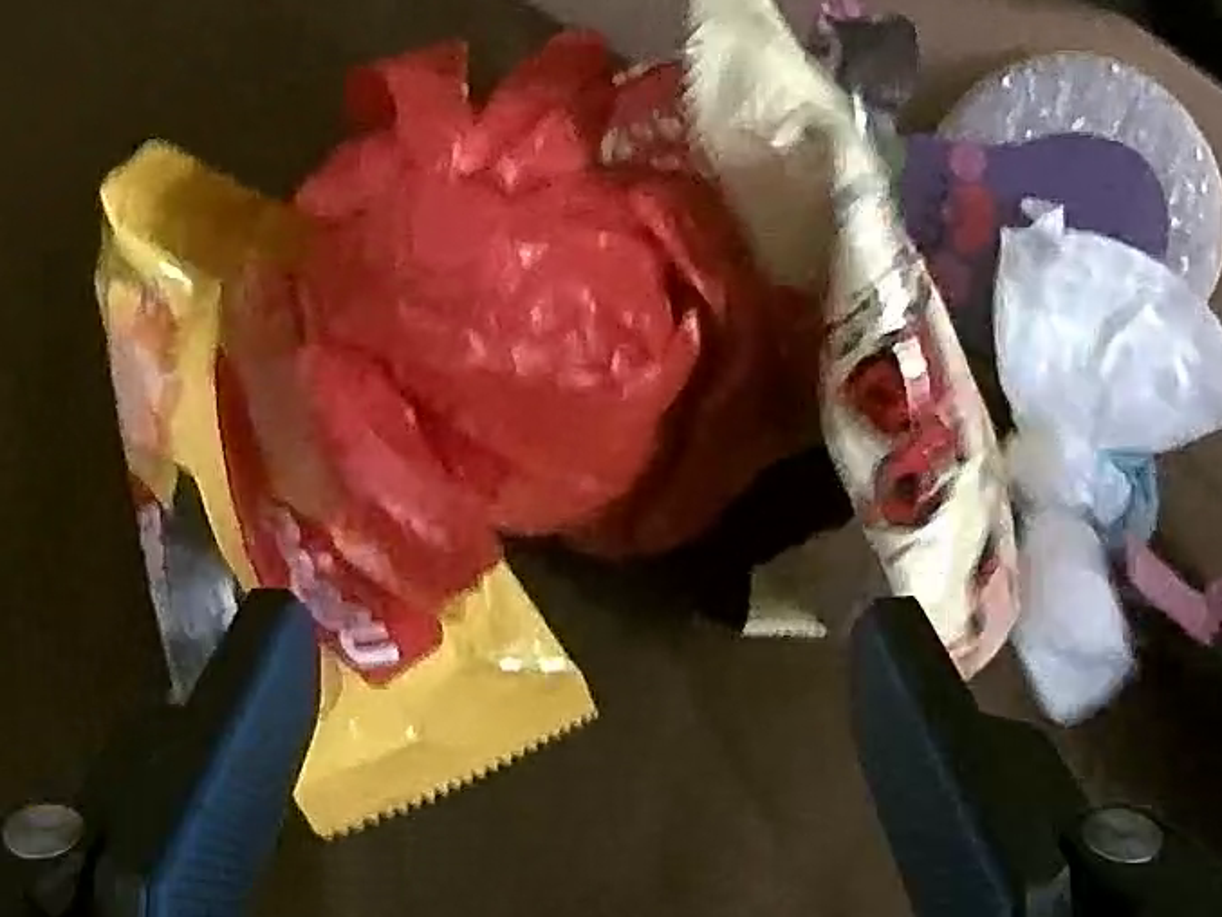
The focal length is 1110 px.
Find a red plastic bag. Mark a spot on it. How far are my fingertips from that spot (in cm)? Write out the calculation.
Where the fingertips would meet: pixel (574, 609), depth ≈ 13.1 cm
Red plastic bag: pixel (538, 334), depth ≈ 15.5 cm
Ahead = object depth - fingertip depth = 15.5 - 13.1 = 2.4 cm
Right of the fingertips ≈ -0.5 cm
Down from the fingertips ≈ -3.3 cm
Distance = √(ahead² + right² + down²) = √(2.4² + (-0.5)² + (-3.3)²) = 4.1 cm
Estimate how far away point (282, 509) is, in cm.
15.3
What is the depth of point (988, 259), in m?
0.310
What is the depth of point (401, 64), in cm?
16.8
